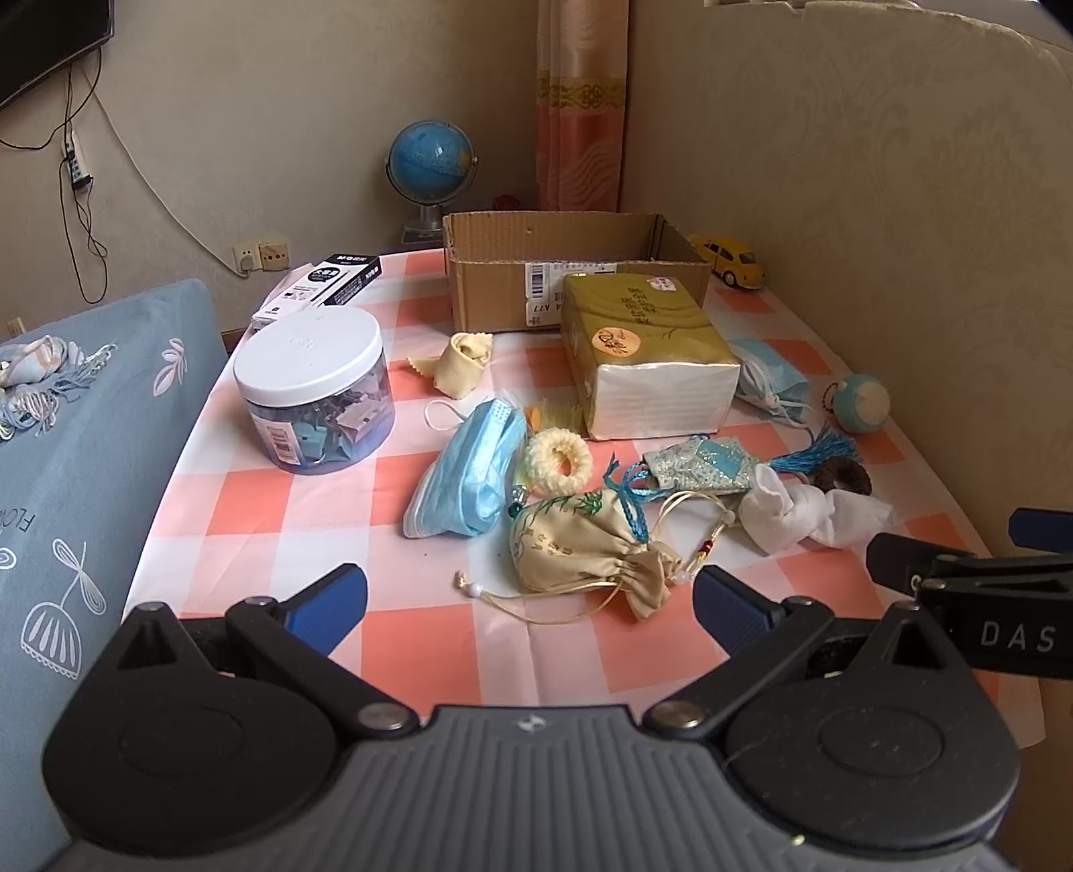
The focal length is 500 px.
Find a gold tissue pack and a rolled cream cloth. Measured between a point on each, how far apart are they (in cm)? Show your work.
Gold tissue pack: at (643, 356), depth ≈ 29.0 cm
Rolled cream cloth: at (462, 359), depth ≈ 33.4 cm
Offset in the image plane ≈ 11.4 cm
Depth offset = 33.4 - 29.0 = 4.4 cm
Straight-line distance = √(offset in the image plane² + depth offset²) = √(11.4² + 4.4²) = 12.2 cm
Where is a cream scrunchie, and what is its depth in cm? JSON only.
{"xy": [558, 459], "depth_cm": 30.6}
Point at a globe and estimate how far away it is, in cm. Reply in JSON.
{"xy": [432, 168], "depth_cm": 100.5}
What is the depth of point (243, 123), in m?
0.951
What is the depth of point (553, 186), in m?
0.922
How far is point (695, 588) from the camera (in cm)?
13.5
